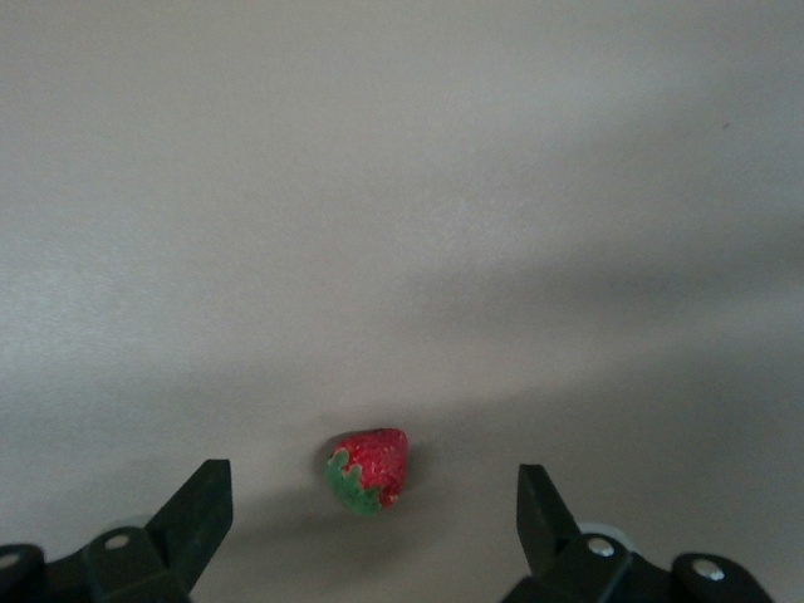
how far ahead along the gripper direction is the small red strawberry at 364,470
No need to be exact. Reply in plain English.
The small red strawberry at 364,470 lies ahead of the gripper tips, along the gripper axis, by 2 cm.

